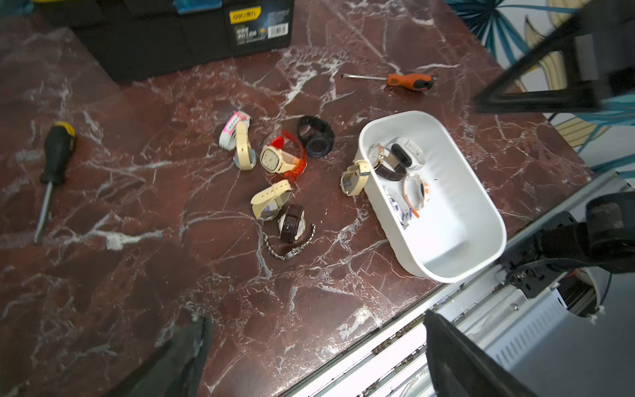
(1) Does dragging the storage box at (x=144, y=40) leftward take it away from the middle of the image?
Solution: Yes
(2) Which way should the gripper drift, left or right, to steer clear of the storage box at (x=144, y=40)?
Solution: Right
